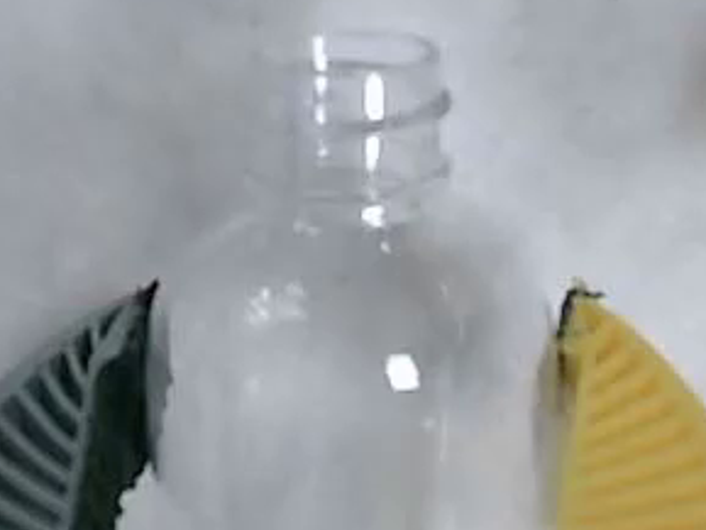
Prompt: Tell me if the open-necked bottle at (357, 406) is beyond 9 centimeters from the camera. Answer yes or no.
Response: Yes

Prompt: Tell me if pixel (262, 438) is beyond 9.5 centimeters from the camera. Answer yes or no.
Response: Yes

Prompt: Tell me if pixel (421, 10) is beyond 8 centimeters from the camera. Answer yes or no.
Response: Yes

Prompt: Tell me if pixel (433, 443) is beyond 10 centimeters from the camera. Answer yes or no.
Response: Yes

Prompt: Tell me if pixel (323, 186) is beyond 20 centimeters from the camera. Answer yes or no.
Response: No

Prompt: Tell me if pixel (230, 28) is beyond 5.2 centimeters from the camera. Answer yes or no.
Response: Yes

